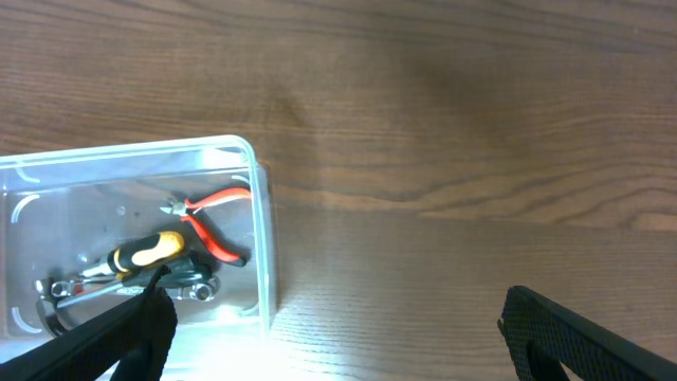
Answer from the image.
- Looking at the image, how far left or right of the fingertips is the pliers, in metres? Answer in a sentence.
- The off-center distance of the pliers from the gripper centerline is 0.163 m left.
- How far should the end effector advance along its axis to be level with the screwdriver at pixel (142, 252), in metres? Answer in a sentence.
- The axial distance from the jaws to the screwdriver at pixel (142, 252) is 0.196 m.
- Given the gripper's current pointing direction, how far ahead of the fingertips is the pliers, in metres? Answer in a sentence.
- Along where the gripper points, the separation between its tips and the pliers is 0.252 m.
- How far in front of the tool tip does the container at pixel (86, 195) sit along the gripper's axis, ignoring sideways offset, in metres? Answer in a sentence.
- Projected onto the approach axis, the distance from the fingertips to the container comes to 0.263 m.
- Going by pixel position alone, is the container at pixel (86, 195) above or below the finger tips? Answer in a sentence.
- In the picture, the container at pixel (86, 195) is above the finger tips.
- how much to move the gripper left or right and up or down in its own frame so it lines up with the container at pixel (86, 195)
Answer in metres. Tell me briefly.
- Go 0.275 m left and 0.090 m down.
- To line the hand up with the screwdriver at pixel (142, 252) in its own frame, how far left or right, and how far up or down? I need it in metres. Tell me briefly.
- Move the gripper 0.184 m left and 0.117 m down.
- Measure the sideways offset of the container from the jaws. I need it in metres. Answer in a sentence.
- The sideways correction needed to align the end effector with the container is 0.275 m left.
